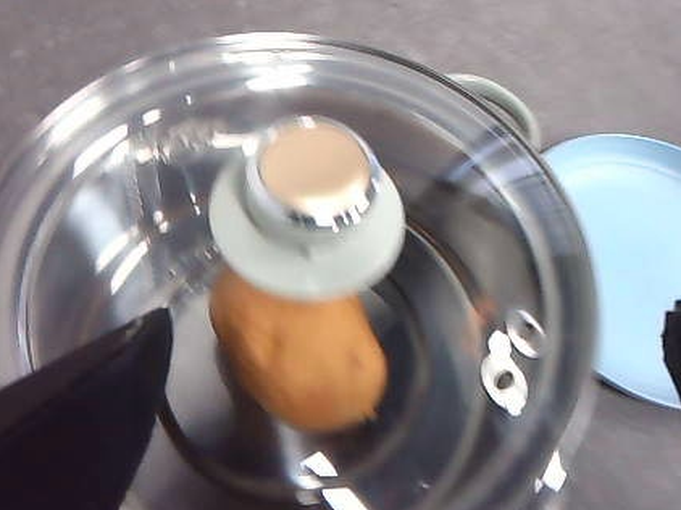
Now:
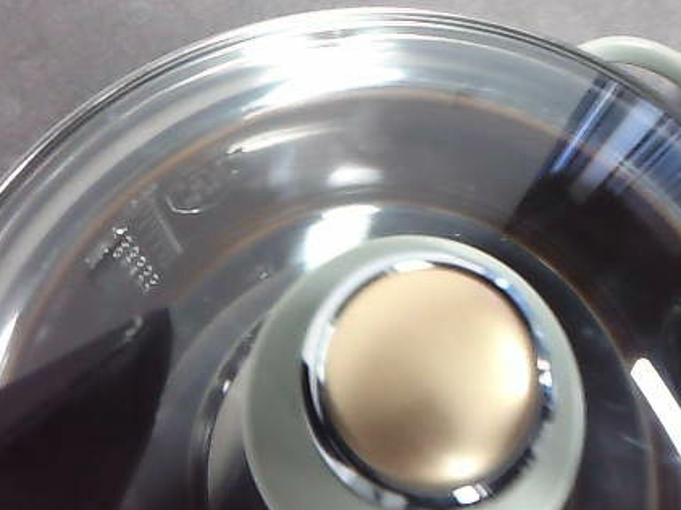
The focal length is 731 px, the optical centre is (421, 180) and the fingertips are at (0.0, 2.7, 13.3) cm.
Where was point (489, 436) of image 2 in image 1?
[342, 189]
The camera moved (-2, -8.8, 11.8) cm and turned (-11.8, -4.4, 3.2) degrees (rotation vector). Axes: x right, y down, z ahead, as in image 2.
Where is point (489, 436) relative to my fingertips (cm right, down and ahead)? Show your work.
In image 1: (342, 189)
Lens distortion: small
With the camera's turn undone = (342, 189) rotated by (11.8, 4.4, -3.2) degrees = (394, 40)
Shift in y = 40 - 436 = -396 px
Pixels from centre = 40 - 180 = -140 px
Depth = (focal length * move down - pixels from centre * move ahead) / shift = (731 * (-8.8) - (-140) * 11.8) / (-396) = (-6432.8 - (-1652)) / (-396) = -4780.8 / (-396) = 12.1 cm
Right of the camera = (x - centre x) * depth / focal length = (489 - 421) * 12.1 / 731 = 1.1 cm
Down from the camera = (y - centre y) * depth / focal length = (436 - 180) * 12.1 / 731 = 4.2 cm
From the fingertips = (right, down, depth) - fingertips = (1.1, 4.2, 12.1) - (0.0, 2.7, 13.3) = (1.1, 1.5, -1.2) cm
Is that point where the fingertips would close? maybe
